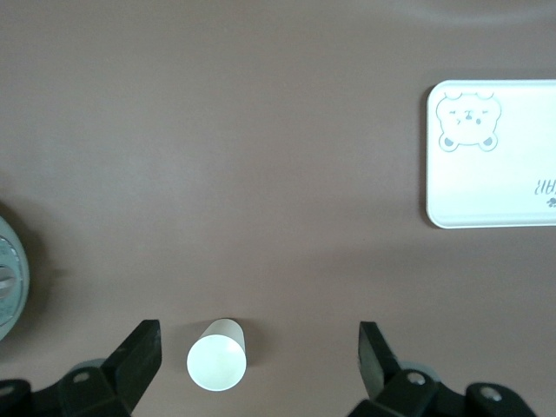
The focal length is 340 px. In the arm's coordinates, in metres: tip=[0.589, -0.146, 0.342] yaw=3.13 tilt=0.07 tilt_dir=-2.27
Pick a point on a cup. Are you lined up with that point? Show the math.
Cup: at (217, 367)
Where the gripper would land: (264, 246)
Offset right in the picture ≈ -0.062 m
Offset up in the picture ≈ -0.146 m
Picture right, in the arm's axes = (cos(yaw), sin(yaw)) = (cos(3.13), sin(3.13)) = (-1.000, 0.012)
Picture up, in the arm's axes = (-sin(yaw), cos(yaw)) = (-0.012, -1.000)
Move = offset right · picture right + offset up · picture up = -0.062 · (-1.000, 0.012) + (-0.146) · (-0.012, -1.000) = (0.064, 0.145) m
Goal = tip + move = (0.589, -0.146) + (0.064, 0.145) = (0.653, -0.001) m
Length of the move = √(0.064² + 0.145²) = 0.158 m
Lined up (within 0.02 m)? 0.158 ≥ 0.02, so no
